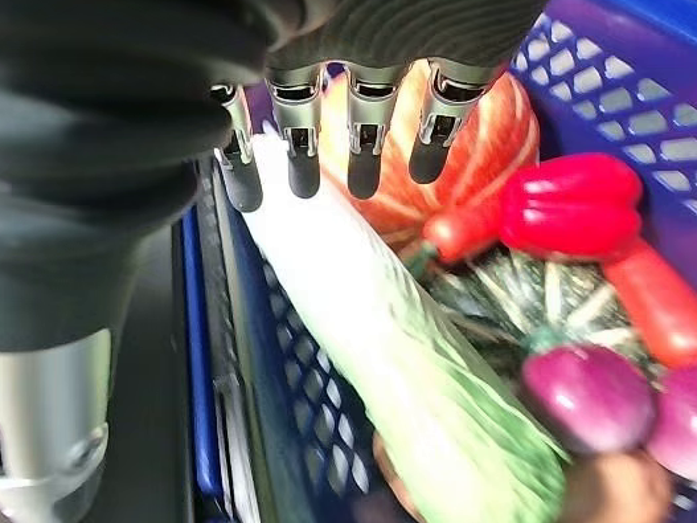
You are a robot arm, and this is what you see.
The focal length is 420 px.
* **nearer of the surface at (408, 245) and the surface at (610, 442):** the surface at (610, 442)
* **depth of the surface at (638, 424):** 22.2 centimeters
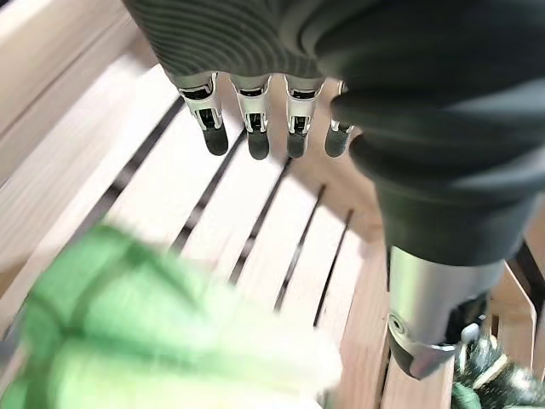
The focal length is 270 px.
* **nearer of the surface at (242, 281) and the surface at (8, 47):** the surface at (8, 47)
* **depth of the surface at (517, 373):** 35.9 centimeters
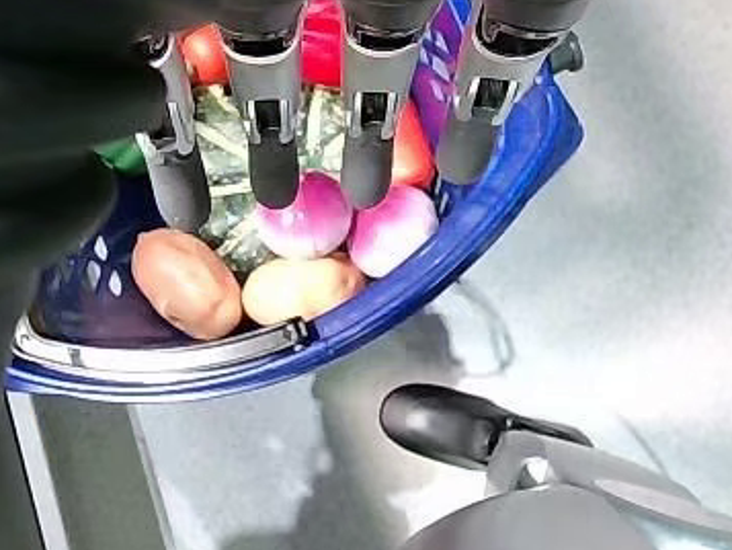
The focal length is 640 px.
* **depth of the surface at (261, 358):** 33.4 centimeters
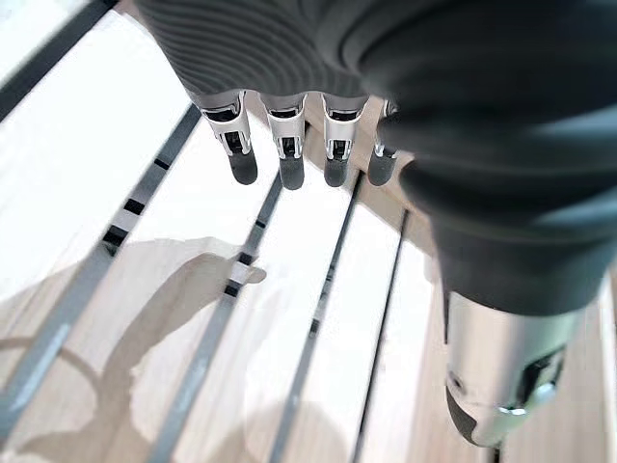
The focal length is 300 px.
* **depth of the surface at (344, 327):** 28.3 centimeters
